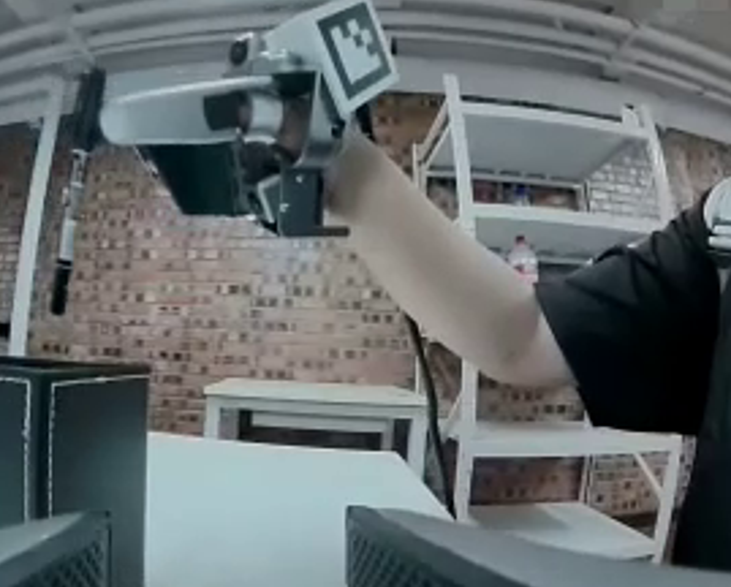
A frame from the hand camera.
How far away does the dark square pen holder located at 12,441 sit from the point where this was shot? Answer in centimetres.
Roughly 8.9 centimetres.
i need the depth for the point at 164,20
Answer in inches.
Somewhere near 76.4 inches.
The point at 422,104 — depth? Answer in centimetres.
About 242.5 centimetres.
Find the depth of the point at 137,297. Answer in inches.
The camera is 76.3 inches from the point at 137,297.
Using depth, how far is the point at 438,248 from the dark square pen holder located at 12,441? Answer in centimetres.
Straight line: 29.8 centimetres.
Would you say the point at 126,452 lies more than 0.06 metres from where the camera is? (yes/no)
yes
